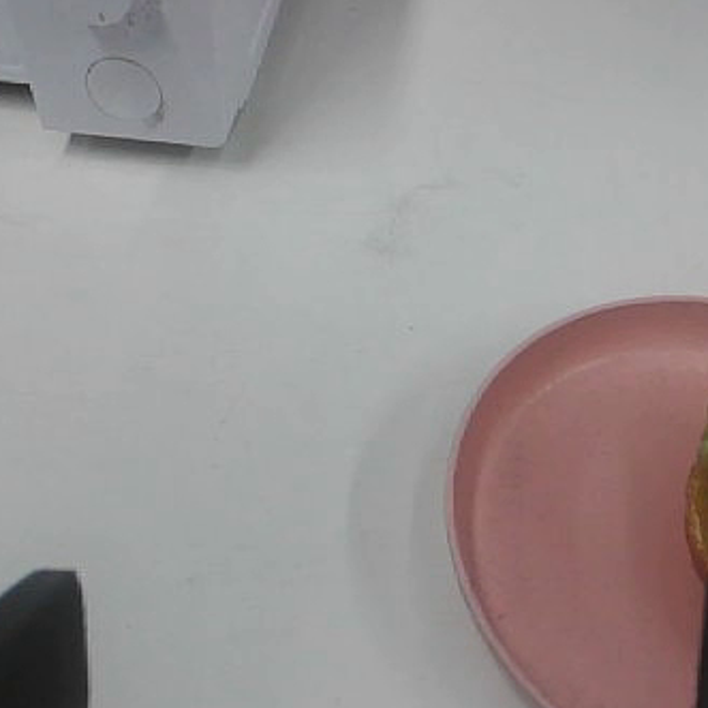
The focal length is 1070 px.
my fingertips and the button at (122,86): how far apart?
43.1 cm
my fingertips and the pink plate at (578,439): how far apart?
30.9 cm
